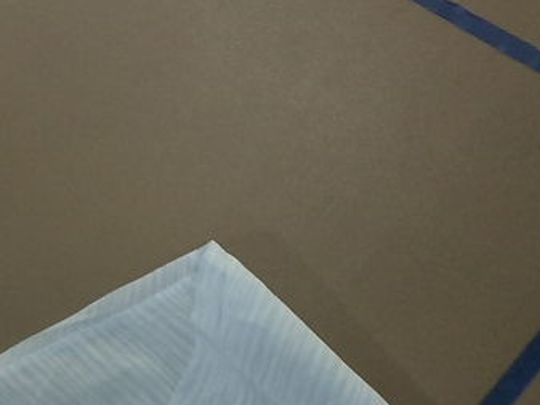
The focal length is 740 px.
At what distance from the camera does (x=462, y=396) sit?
0.32 m

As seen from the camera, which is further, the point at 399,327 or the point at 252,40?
the point at 252,40

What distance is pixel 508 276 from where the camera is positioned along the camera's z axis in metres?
0.33

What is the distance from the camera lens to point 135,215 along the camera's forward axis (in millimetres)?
397

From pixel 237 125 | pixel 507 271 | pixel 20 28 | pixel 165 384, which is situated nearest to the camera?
pixel 507 271

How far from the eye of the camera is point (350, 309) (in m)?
0.35

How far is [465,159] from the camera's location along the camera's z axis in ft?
1.15

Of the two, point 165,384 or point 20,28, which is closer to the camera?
point 165,384

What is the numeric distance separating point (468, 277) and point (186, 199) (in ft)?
0.48

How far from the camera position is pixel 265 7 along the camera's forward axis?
1.346 ft

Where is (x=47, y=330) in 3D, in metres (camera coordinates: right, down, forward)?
(-0.120, 0.069, 0.392)

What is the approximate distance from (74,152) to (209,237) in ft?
0.34

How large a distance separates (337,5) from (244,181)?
10.7cm

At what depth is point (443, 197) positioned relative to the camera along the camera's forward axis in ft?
1.15

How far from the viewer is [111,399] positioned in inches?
14.47

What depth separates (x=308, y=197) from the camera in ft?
1.21

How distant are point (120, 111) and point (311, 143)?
0.382 feet

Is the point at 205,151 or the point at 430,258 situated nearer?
the point at 430,258

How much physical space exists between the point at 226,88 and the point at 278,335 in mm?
140

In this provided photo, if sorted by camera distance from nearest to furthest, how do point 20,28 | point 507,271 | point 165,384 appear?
point 507,271, point 165,384, point 20,28

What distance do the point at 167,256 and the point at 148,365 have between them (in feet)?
0.18

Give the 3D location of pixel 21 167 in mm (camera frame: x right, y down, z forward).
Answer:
(-147, -21, 430)

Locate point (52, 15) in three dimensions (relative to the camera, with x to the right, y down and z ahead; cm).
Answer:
(-13.8, -11.9, 45.8)
